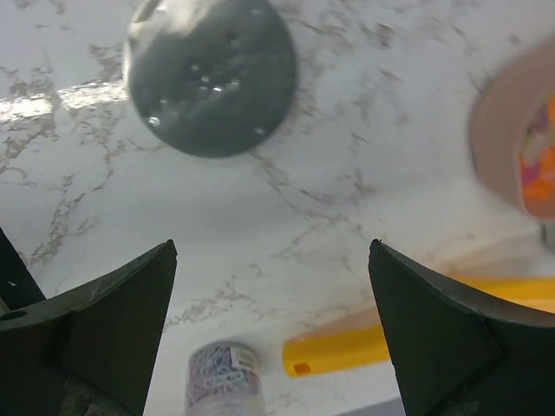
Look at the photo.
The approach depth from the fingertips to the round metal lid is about 0.08 m.
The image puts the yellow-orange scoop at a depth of 0.27 m.
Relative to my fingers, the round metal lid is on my left.
